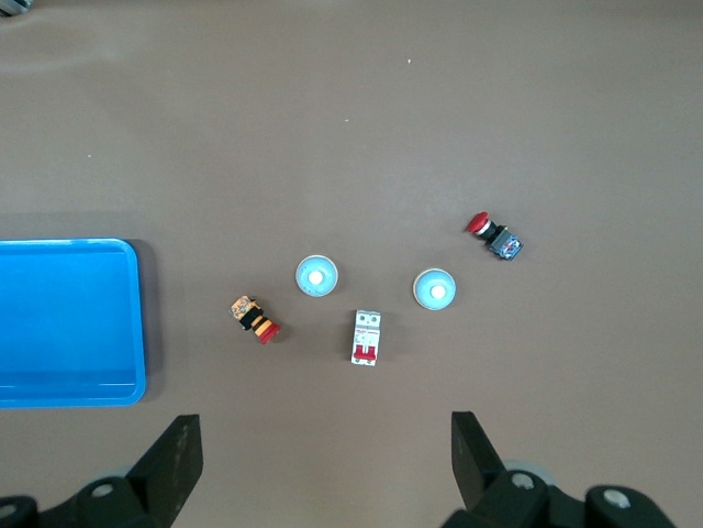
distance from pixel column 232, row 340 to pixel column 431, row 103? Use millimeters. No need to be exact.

480 mm

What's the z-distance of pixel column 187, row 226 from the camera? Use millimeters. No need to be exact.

665 mm

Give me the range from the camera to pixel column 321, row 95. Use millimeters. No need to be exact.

644 mm

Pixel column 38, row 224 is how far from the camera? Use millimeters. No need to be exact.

671 mm

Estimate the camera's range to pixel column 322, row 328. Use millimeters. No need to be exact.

674 mm

